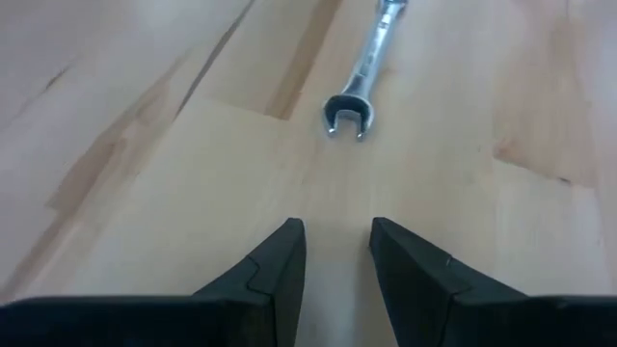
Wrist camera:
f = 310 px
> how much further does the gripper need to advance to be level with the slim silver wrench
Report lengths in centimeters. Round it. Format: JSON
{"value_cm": 4}
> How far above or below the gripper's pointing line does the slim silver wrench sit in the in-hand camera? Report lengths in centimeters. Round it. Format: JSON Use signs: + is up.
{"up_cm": 4}
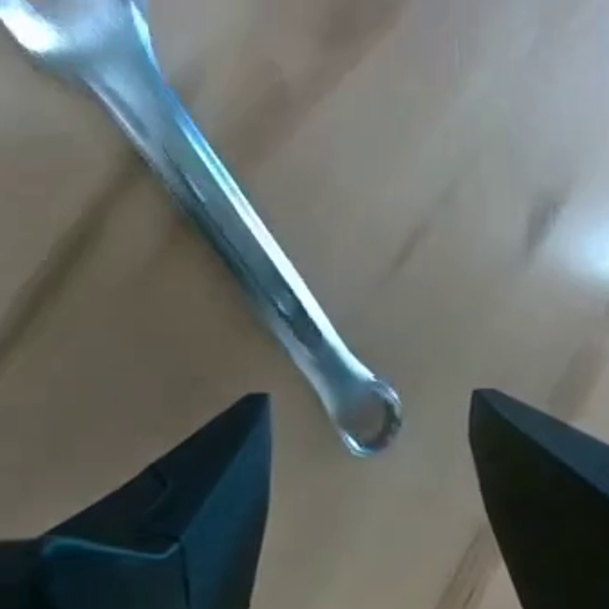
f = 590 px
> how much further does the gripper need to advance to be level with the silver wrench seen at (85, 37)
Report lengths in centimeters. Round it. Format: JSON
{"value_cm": 1}
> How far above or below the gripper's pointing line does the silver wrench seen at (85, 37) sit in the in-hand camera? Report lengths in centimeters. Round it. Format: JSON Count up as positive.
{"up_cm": 7}
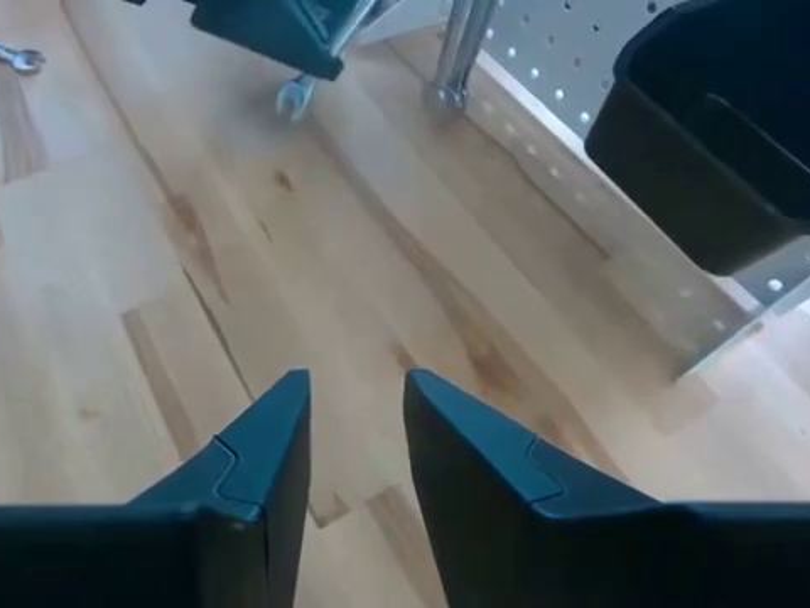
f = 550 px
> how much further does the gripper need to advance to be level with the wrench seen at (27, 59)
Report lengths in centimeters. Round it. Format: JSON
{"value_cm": 36}
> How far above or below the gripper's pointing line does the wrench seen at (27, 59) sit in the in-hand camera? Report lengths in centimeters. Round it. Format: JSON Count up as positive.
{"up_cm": 8}
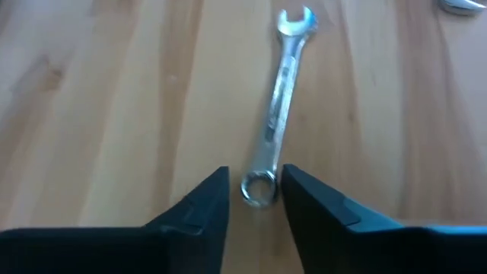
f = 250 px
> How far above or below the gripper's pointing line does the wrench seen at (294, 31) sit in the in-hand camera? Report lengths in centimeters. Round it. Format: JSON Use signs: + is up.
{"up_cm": 6}
